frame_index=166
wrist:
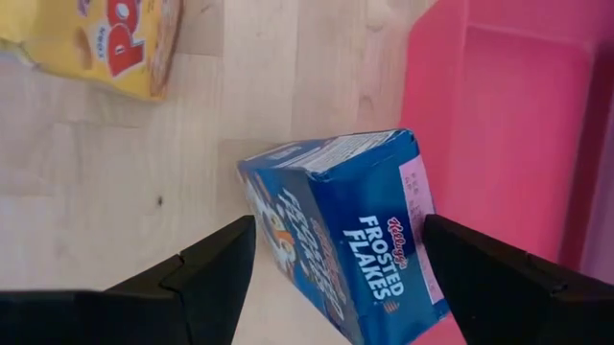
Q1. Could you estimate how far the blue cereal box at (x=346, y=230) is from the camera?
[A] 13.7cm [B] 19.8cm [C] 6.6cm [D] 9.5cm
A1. D

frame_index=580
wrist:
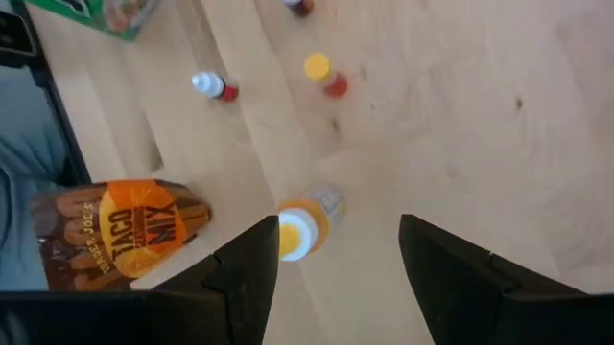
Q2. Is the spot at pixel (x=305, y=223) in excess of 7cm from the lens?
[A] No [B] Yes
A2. B

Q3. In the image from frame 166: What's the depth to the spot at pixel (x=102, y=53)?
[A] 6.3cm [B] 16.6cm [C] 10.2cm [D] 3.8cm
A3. C

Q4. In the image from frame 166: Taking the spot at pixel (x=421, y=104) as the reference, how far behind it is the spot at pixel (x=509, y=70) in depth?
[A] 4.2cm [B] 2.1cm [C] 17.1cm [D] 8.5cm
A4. A

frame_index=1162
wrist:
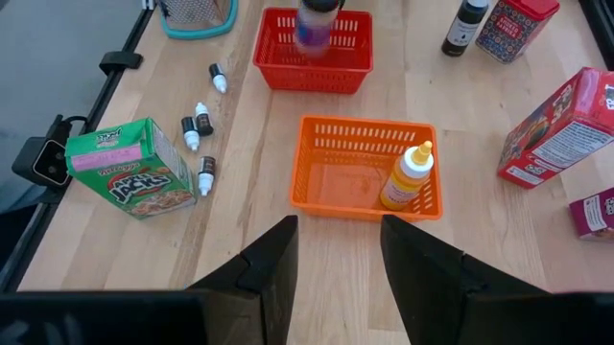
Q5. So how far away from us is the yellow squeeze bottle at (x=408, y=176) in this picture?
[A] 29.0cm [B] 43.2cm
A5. A

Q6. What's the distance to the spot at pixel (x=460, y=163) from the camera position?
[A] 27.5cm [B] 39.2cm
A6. B

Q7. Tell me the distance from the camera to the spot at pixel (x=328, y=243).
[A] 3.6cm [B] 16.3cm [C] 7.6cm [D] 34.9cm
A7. D

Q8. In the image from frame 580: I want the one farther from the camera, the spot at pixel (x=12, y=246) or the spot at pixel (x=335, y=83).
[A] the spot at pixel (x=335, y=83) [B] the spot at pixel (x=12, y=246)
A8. B

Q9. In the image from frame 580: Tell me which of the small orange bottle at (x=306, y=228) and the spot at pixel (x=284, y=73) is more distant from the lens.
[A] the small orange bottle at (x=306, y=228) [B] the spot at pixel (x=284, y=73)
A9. B

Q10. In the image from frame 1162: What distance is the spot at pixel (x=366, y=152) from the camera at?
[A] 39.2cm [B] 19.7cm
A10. A

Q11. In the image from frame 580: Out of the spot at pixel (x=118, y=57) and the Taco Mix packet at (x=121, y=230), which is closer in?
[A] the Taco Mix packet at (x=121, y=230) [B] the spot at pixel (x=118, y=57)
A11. A

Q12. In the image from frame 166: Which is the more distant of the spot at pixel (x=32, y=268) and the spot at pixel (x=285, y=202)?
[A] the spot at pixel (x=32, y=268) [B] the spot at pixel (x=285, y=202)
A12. A

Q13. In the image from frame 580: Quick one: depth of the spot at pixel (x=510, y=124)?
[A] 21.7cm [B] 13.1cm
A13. A

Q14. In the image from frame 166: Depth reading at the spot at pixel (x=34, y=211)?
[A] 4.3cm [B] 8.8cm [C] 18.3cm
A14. C

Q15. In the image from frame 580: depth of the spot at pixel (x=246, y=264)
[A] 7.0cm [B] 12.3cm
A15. A

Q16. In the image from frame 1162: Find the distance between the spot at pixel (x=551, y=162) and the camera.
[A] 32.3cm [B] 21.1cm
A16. A

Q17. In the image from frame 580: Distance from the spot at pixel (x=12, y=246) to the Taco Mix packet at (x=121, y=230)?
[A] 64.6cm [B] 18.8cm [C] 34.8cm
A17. A

